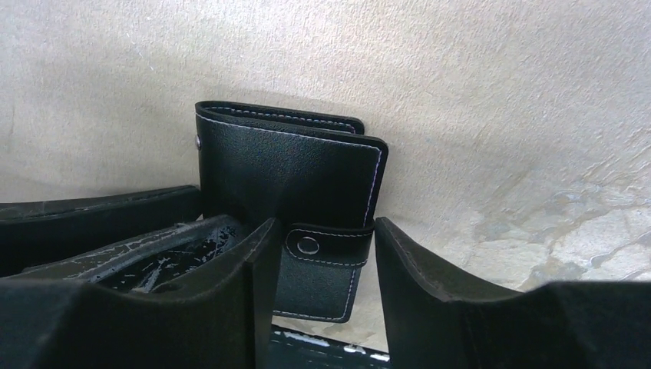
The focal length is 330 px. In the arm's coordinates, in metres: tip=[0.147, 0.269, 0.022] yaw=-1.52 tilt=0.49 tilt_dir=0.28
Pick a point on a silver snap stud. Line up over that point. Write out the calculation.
Silver snap stud: at (308, 245)
Going straight down, the gripper lands at: (328, 224)
Offset right in the image: about -0.008 m
Offset up in the image: about -0.006 m
Image right, in the arm's axes = (cos(yaw), sin(yaw)) = (cos(-1.52), sin(-1.52)) = (0.051, -0.999)
Image up, in the arm's axes = (-sin(yaw), cos(yaw)) = (0.999, 0.051)
Move = offset right * image right + offset up * image up = -0.008 * (0.051, -0.999) + (-0.006) * (0.999, 0.051) = (-0.006, 0.008) m
New position = tip + move = (0.147, 0.269) + (-0.006, 0.008) = (0.141, 0.277) m
Distance to move = sqrt((-0.006)^2 + 0.008^2) = 0.010 m
Lined up already (within 0.02 m)? 0.010 < 0.02, so yes
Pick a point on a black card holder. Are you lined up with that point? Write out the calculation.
Black card holder: at (292, 163)
Going straight down, the gripper lands at: (328, 224)
Offset right in the image: about -0.013 m
Offset up in the image: about 0.031 m
Image right, in the arm's axes = (cos(yaw), sin(yaw)) = (cos(-1.52), sin(-1.52)) = (0.051, -0.999)
Image up, in the arm's axes = (-sin(yaw), cos(yaw)) = (0.999, 0.051)
Move = offset right * image right + offset up * image up = -0.013 * (0.051, -0.999) + 0.031 * (0.999, 0.051) = (0.030, 0.015) m
New position = tip + move = (0.147, 0.269) + (0.030, 0.015) = (0.177, 0.284) m
Distance to move = sqrt(0.030^2 + 0.015^2) = 0.034 m
Lined up (within 0.02 m)? 0.034 >= 0.02, so no
